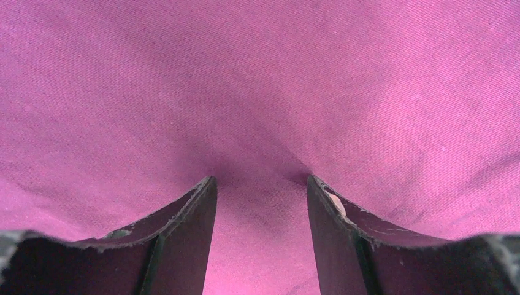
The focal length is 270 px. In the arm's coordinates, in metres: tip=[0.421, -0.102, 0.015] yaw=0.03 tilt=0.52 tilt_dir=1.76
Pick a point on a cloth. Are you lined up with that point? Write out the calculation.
Cloth: at (165, 92)
Going straight down, the gripper lands at: (260, 181)
Error right in the picture ~ -0.048 m
Error up in the picture ~ 0.049 m
Picture right, in the arm's axes = (cos(yaw), sin(yaw)) = (cos(0.03), sin(0.03)) = (1.000, 0.030)
Picture up, in the arm's axes = (-sin(yaw), cos(yaw)) = (-0.030, 1.000)
Move = error right * picture right + error up * picture up = -0.048 * (1.000, 0.030) + 0.049 * (-0.030, 1.000) = (-0.049, 0.048) m
Goal = tip + move = (0.421, -0.102) + (-0.049, 0.048) = (0.372, -0.054) m
Distance to move = sqrt((-0.049)**2 + 0.048**2) = 0.069 m
Lined up (within 0.02 m)? 0.069 >= 0.02, so no
